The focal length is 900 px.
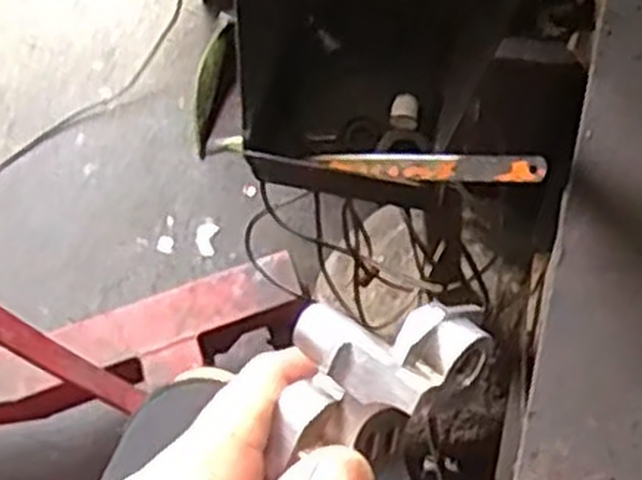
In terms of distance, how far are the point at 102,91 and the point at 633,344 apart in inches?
61.66

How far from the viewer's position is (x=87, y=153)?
1.862m

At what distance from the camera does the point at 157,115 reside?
1.823m

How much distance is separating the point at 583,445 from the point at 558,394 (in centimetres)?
3.8

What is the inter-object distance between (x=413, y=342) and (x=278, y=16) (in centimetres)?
30.4

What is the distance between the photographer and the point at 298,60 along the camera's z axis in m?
0.512

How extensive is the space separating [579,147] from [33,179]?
4.743 ft

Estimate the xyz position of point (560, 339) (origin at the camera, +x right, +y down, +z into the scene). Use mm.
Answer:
(169, 70, 623)

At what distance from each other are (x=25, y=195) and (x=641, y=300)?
1.496 m

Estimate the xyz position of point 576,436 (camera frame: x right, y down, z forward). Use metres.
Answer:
(0.172, 0.132, 0.597)

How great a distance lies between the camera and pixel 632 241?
637 millimetres

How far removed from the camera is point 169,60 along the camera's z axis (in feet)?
5.968

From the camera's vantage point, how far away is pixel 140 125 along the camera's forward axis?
1.838 meters

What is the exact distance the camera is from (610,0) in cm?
73.7

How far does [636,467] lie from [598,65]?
32.5 centimetres

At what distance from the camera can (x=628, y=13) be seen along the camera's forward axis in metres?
0.729

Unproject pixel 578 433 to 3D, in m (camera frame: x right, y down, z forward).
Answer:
(0.173, 0.130, 0.597)

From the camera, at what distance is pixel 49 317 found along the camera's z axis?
1.743m
